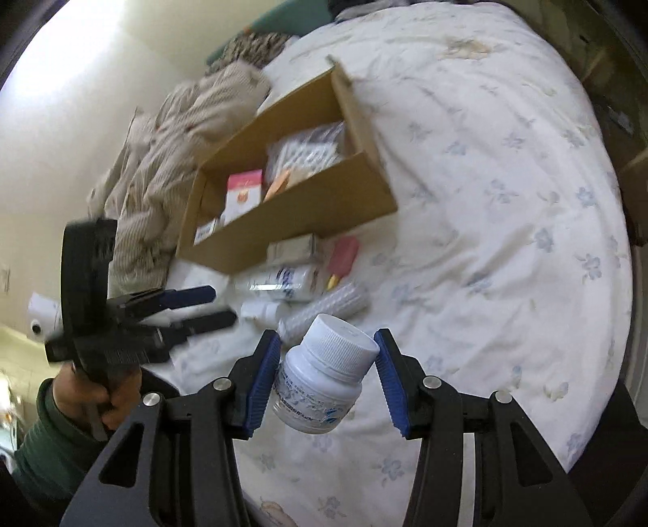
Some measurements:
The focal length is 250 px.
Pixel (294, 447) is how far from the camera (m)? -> approx. 0.214 m
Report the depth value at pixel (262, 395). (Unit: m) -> approx. 0.080 m
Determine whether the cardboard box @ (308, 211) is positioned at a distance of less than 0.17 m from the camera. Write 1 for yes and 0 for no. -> 0
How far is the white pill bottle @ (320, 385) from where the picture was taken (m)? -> approx. 0.091 m
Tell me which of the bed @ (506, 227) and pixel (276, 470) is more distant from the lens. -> pixel (276, 470)
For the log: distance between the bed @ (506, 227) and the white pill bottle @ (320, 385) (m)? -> approx. 0.207 m
